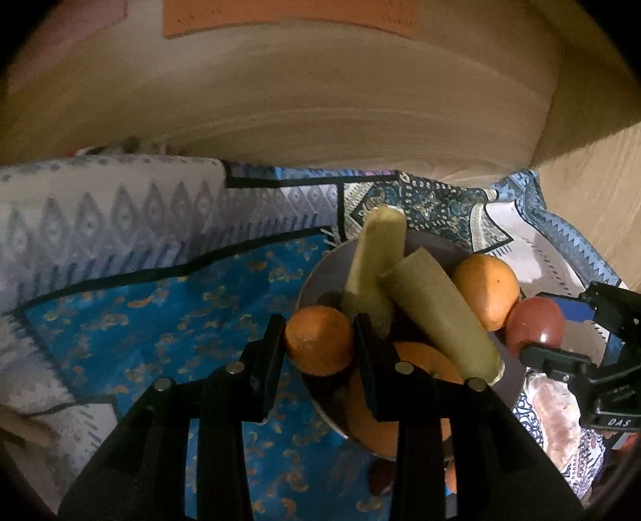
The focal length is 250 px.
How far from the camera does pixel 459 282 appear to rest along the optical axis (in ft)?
0.533

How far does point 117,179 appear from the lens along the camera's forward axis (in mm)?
73

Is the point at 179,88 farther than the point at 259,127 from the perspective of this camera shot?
No

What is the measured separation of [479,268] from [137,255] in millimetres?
214

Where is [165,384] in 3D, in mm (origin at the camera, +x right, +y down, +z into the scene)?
(-52, 42, 63)

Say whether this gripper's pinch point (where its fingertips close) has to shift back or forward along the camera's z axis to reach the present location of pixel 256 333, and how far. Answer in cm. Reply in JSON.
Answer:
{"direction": "forward", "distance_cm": 3.9}

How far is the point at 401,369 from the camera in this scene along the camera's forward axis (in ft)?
0.241

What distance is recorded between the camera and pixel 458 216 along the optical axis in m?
0.288

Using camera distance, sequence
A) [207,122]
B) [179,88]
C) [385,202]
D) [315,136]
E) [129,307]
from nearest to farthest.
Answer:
[129,307]
[179,88]
[207,122]
[315,136]
[385,202]

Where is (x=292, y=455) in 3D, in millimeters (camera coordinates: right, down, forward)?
(-17, 121, 116)

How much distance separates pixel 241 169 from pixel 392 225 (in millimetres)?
117

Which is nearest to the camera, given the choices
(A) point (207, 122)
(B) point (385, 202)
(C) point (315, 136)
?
(A) point (207, 122)

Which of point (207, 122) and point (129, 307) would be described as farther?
point (207, 122)

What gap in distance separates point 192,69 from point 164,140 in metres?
0.063

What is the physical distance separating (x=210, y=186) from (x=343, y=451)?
180 mm

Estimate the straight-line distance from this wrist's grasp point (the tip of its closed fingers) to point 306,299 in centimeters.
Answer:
4.3

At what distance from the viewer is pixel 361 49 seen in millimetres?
144

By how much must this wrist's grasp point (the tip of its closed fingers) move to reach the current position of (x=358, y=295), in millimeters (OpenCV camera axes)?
(24, -12, 23)

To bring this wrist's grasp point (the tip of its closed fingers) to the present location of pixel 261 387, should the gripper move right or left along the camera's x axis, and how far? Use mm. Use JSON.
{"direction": "left", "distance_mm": 19}

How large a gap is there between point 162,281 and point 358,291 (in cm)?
11.7

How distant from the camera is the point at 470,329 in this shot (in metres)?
0.127

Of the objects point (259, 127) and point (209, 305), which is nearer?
point (209, 305)

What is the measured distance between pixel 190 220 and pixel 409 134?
220mm

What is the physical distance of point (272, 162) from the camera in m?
0.205

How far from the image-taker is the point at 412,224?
0.881 ft

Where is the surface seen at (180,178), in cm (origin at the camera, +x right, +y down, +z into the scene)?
(-7.1, -4.1, 10.6)

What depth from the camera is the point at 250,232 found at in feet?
0.581
